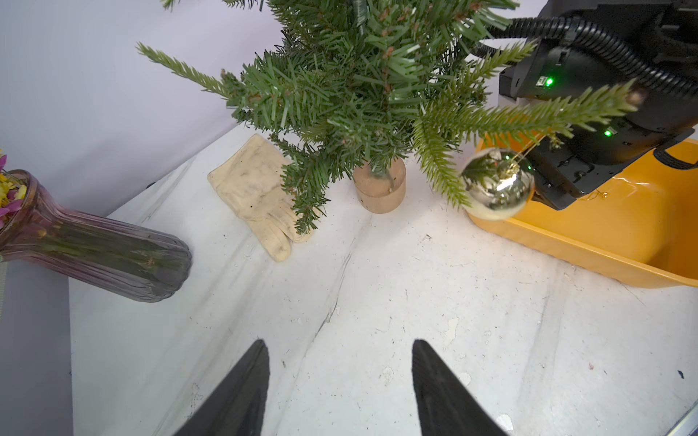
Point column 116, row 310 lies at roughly 41.3 cm from the camera.
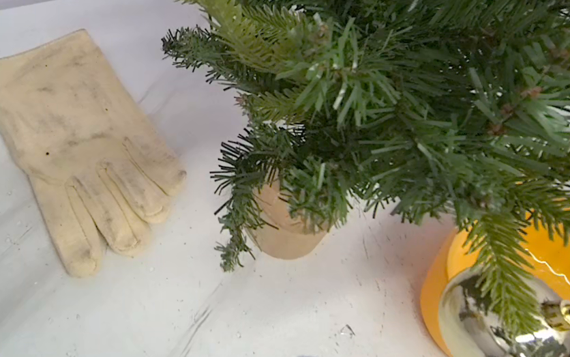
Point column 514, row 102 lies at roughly 19.5 cm from the camera.
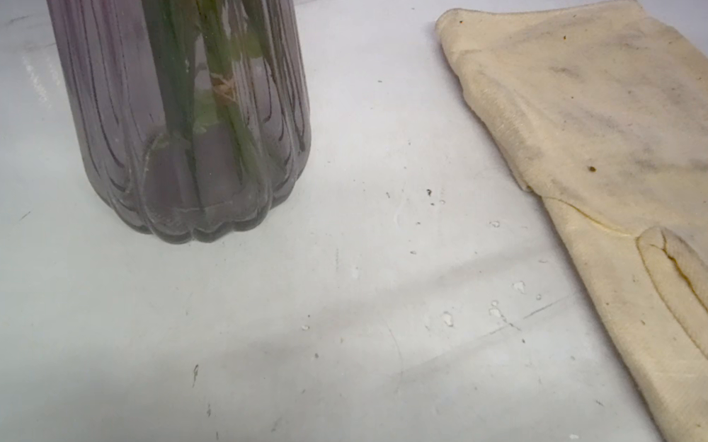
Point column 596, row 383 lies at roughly 18.5 cm from the camera.
